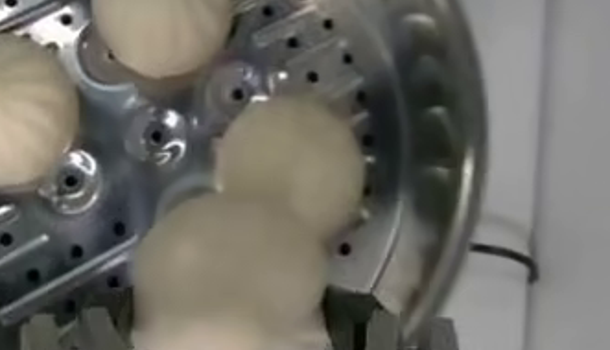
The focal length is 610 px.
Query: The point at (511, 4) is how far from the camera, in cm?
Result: 56.7
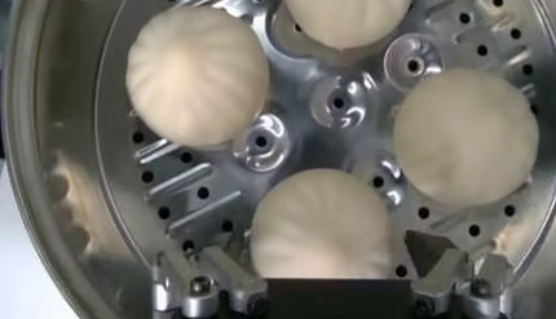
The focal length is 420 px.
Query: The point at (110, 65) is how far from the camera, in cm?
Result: 25.6
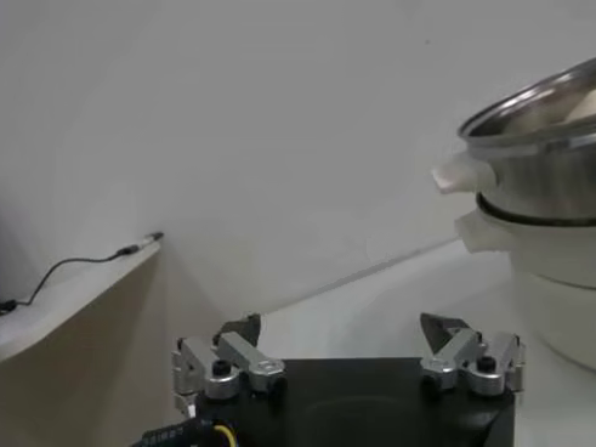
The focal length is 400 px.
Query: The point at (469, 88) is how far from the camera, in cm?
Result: 62.4
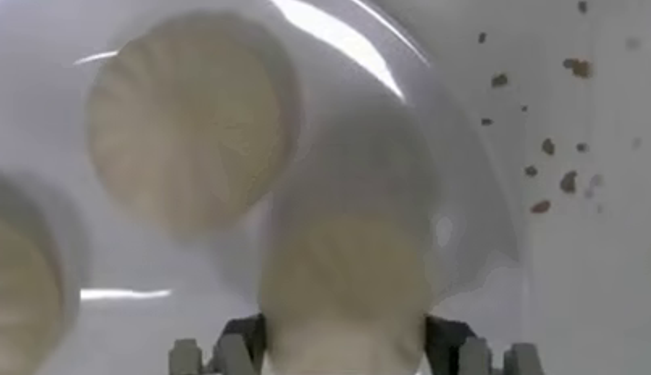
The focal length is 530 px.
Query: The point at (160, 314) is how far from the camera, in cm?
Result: 23.6
